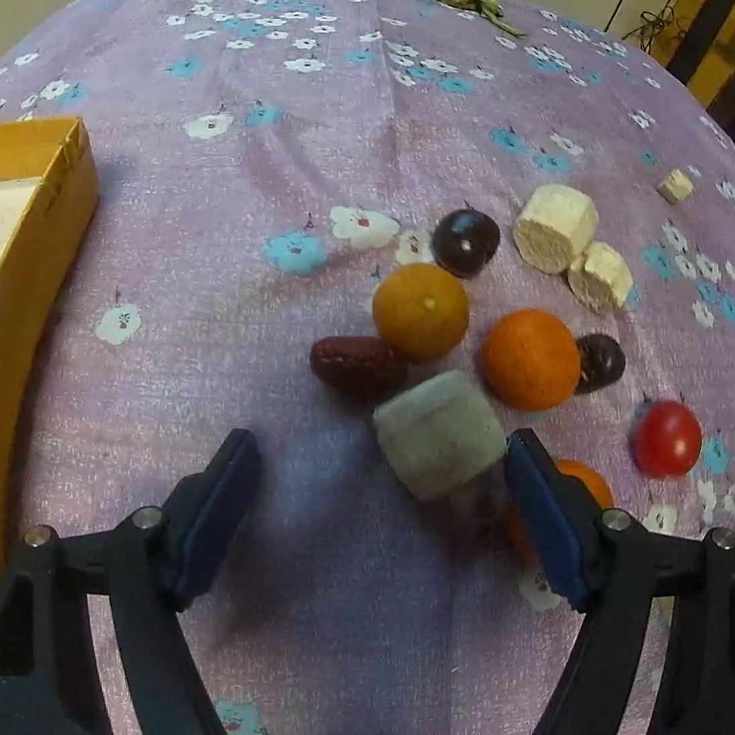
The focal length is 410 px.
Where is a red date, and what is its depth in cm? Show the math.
Location: (356, 364)
Endpoints: (311, 368), (409, 368)
Apparent size = 409 - 311 = 98 px
Real size ~ 3.1 cm
Distance = focal length * real size / apparent size = 410 * 3.1 / 98 = 13.0 cm
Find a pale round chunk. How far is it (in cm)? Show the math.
Location: (440, 444)
Endpoints: (388, 466), (489, 406)
Apparent size = sqrt((489 - 388)**2 + (466 - 406)**2) = 117 px
Real size ~ 3.1 cm
Distance = focal length * real size / apparent size = 410 * 3.1 / 117 = 10.9 cm
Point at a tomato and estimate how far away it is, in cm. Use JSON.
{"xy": [668, 439], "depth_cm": 12.1}
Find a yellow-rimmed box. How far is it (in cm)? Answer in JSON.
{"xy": [72, 186], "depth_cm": 12.5}
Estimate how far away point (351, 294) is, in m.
0.150
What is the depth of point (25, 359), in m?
0.104
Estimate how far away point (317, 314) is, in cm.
14.5
